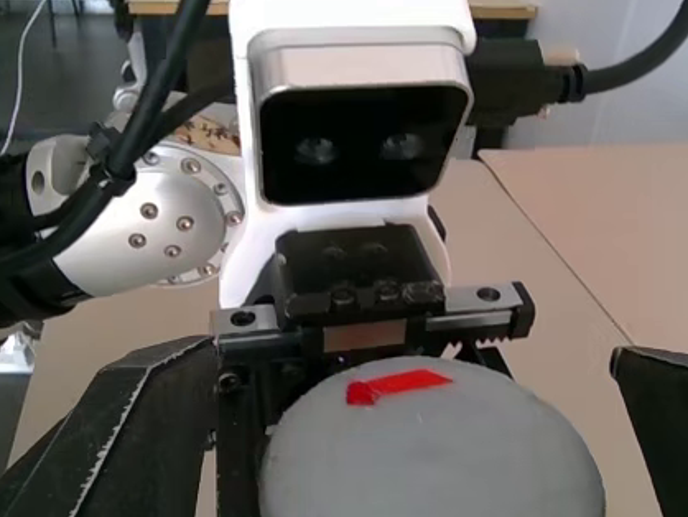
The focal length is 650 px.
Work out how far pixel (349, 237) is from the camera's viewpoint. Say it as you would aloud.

fifteen centimetres

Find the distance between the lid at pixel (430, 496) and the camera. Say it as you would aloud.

eight centimetres

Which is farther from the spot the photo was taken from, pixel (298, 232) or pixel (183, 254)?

pixel (183, 254)

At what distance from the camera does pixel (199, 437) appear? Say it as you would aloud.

ten centimetres

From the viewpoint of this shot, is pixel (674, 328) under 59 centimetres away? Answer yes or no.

yes

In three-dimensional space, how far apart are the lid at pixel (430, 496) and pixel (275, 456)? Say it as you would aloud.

two centimetres

